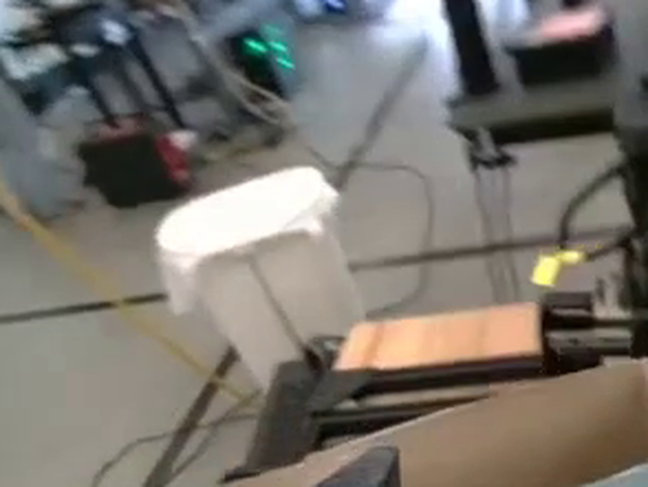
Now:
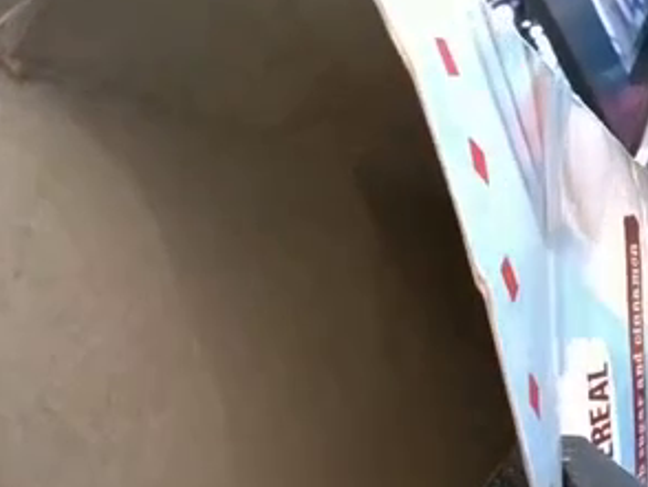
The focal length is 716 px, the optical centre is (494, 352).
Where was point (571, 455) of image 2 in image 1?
moved
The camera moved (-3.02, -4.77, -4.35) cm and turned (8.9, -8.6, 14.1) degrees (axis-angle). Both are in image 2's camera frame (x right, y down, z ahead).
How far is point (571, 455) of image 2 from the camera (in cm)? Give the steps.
Match in image 1: it moved, so can't triangulate
Depth by eye ≈ 9.6 cm
